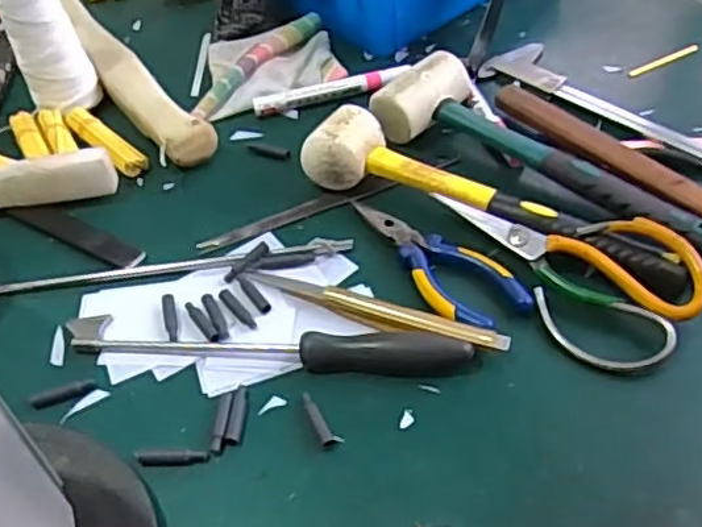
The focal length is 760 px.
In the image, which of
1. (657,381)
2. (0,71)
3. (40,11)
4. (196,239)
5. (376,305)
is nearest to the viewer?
(657,381)

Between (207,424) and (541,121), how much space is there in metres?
0.346

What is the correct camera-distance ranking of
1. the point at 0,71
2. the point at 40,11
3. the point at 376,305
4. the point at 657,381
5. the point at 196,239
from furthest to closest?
1. the point at 0,71
2. the point at 40,11
3. the point at 196,239
4. the point at 376,305
5. the point at 657,381

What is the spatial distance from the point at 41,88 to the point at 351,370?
1.303 ft

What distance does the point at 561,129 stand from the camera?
58.8cm

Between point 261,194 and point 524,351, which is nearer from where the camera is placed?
point 524,351

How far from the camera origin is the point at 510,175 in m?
0.575

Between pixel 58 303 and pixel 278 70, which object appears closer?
pixel 58 303

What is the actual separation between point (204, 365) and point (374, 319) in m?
0.112

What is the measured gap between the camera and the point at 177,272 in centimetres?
54.0

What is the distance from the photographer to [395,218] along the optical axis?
1.790 ft

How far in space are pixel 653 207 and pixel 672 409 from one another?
143mm

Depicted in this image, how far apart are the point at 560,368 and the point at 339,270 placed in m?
0.164

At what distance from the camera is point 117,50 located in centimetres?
70.5

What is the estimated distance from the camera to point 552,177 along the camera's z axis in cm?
54.3

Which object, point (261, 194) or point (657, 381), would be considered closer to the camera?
point (657, 381)

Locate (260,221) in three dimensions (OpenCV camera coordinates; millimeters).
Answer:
(-68, -31, 569)

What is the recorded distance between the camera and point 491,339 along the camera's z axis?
45.7 centimetres

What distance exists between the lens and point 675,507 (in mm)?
392

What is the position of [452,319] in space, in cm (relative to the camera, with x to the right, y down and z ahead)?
(6.5, 3.6, 48.1)

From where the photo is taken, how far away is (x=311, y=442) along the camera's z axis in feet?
1.436

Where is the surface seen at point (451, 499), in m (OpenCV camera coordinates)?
(0.054, 0.127, 0.407)

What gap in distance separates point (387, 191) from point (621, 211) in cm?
16.7
